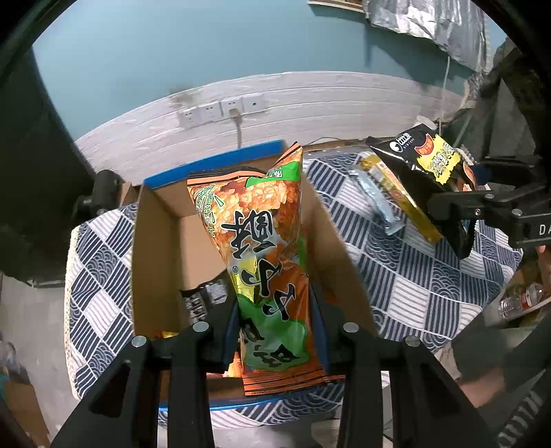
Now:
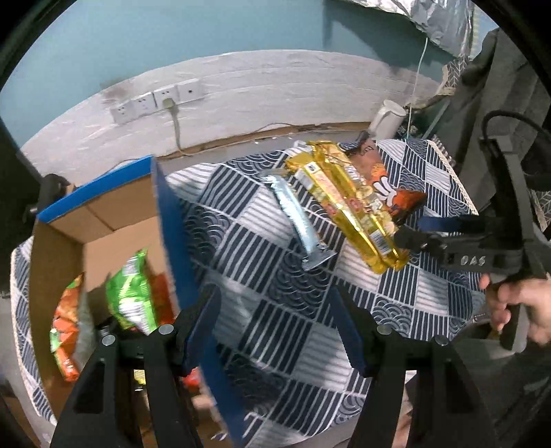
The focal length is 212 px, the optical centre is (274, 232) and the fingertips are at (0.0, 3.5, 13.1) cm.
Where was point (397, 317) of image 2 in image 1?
[450, 276]
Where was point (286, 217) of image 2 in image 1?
[369, 199]
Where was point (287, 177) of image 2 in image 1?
[365, 172]
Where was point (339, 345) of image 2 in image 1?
[415, 293]
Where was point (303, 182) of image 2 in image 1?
[376, 176]
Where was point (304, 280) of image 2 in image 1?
[386, 243]
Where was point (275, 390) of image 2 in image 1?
[377, 324]
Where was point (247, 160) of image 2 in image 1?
[334, 158]
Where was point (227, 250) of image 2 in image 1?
[333, 219]
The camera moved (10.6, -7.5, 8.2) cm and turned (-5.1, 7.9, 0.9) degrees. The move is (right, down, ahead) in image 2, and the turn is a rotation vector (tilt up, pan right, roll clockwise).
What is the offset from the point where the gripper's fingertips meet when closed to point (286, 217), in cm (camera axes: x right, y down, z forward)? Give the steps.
Same point in image 1: (369, 199)
Lens distortion: too large to triangulate
Depth by eye ≈ 30.2 cm
Right of the camera = (x − centre x) × depth ÷ focal length = (286 − 274) × 30.2 ÷ 212 = 1.7 cm
Down from the camera = (y − centre y) × depth ÷ focal length = (217 − 232) × 30.2 ÷ 212 = -2.1 cm
From the fingertips = (right, down, depth) − fingertips = (1.7, -2.1, 30.2) − (0.0, 3.5, 13.1) = (1.7, -5.6, 17.1) cm
If I closed now, would that point be between the fingertips? no
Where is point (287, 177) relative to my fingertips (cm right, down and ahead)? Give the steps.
Same point in image 1: (365, 172)
Lens distortion: too large to triangulate
Depth by eye ≈ 32.7 cm
Right of the camera ≈ 2.1 cm
Down from the camera ≈ -8.6 cm
From the fingertips = (right, down, depth) − fingertips = (2.1, -8.6, 32.7) − (0.0, 3.5, 13.1) = (2.1, -12.1, 19.6) cm
If I closed now, would that point be between the fingertips? no
